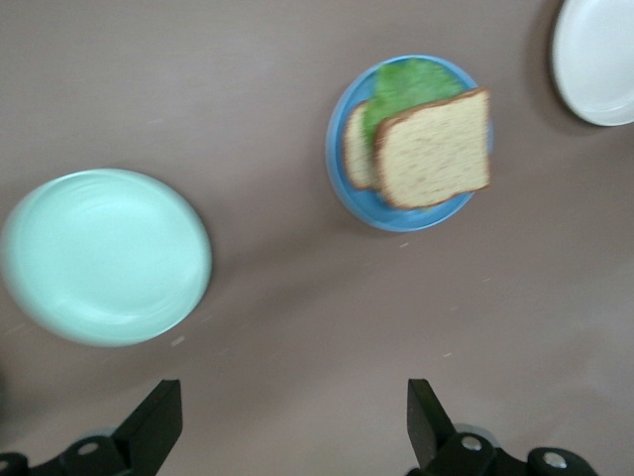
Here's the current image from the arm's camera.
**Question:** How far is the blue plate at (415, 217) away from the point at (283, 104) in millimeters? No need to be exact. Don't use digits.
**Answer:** two hundred nine millimetres

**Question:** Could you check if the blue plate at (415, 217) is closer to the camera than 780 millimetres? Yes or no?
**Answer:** yes

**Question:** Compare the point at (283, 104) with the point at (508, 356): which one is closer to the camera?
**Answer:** the point at (283, 104)

